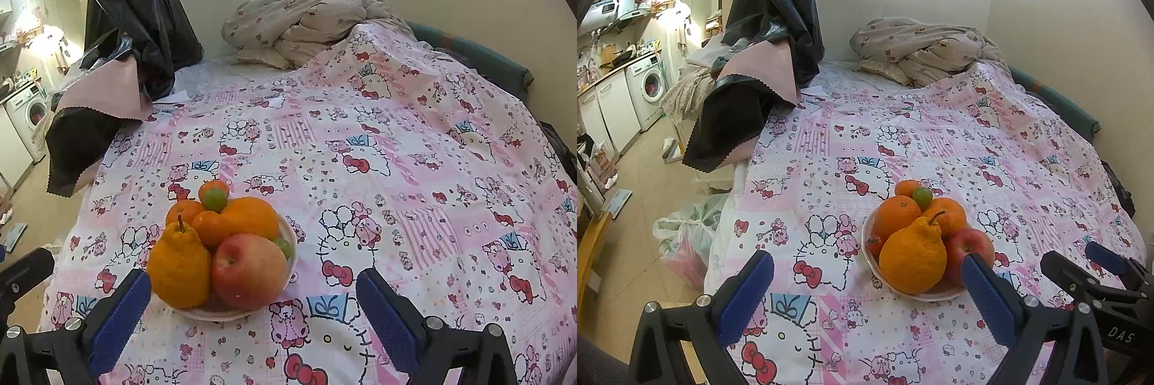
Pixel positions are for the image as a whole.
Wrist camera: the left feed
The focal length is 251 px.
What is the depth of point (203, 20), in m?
1.262
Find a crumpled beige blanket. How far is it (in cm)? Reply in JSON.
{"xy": [304, 26], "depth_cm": 78.3}
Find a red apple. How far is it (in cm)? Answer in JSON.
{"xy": [248, 270], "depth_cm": 22.8}
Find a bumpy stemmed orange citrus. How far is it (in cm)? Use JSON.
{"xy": [179, 266], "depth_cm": 23.8}
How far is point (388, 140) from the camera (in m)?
0.472
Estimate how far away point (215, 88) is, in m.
0.903
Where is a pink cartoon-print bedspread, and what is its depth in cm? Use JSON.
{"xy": [404, 173], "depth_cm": 39.0}
